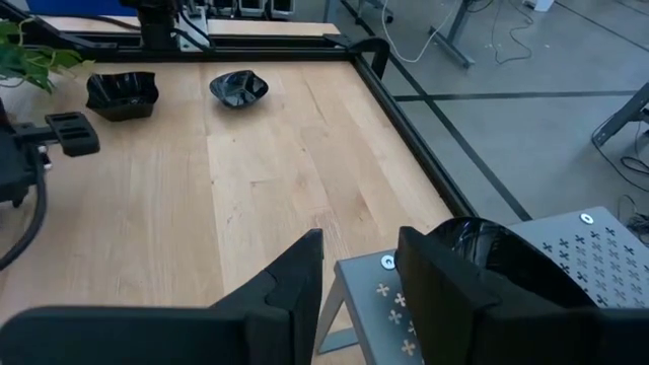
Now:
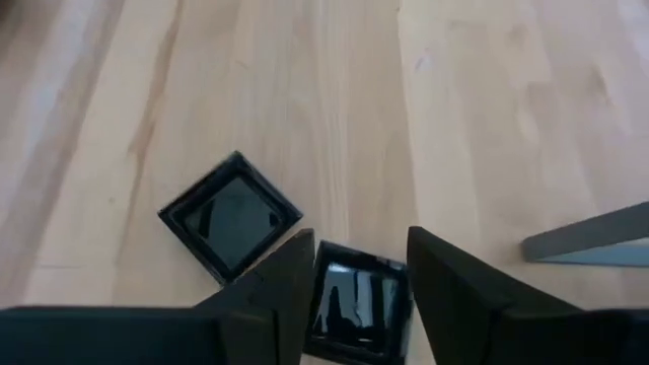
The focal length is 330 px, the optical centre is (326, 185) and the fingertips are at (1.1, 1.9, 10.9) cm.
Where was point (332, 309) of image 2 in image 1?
out of view
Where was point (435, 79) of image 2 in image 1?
[242, 229]
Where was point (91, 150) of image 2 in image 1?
out of view
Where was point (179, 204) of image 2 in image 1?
out of view
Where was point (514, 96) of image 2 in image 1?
[302, 226]
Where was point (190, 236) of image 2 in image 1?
out of view
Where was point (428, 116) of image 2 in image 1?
[237, 259]
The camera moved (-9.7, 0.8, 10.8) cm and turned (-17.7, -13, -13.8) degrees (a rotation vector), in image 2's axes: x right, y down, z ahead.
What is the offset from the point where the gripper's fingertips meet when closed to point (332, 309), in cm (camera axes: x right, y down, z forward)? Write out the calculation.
Match in image 1: out of view, so can't triangulate
Depth ≈ 19.3 cm
Right of the camera = (x − centre x) × depth ÷ focal length = (332 − 326) × 19.3 ÷ 330 = 0.4 cm
Down from the camera = (y − centre y) × depth ÷ focal length = (309 − 185) × 19.3 ÷ 330 = 7.3 cm
Offset = (right, down, depth) − fingertips = (0.4, 7.3, 19.3) − (1.1, 1.9, 10.9) = (-0.7, 5.4, 8.4) cm
Would the fingertips close on that exact spot? no
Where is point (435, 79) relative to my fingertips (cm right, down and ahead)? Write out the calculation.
Match in image 1: (242, 229)
Lens distortion: small
Corrected for the turn = (242, 229) rotated by (17.7, 13, 13.8) degrees = (322, 115)
Disparity in x = 322 − 435 = -113 px
Pixels from centre = 322 − 326 = -4 px
Depth = (focal length × move right − pixels from centre × move ahead) ÷ disparity = (330 × (-9.7) − (-4) × 10.8) ÷ (-113) = (-3201 − (-43.2)) ÷ (-113) = -3157.8 ÷ (-113) = 27.9 cm
Right of the camera = (x − centre x) × depth ÷ focal length = (435 − 326) × 27.9 ÷ 330 = 9.2 cm
Down from the camera = (y − centre y) × depth ÷ focal length = (79 − 185) × 27.9 ÷ 330 = -9.0 cm
Offset = (right, down, depth) − fingertips = (9.2, -9.0, 27.9) − (1.1, 1.9, 10.9) = (8.1, -10.9, 17.0) cm
Would the fingertips close on that exact spot? no
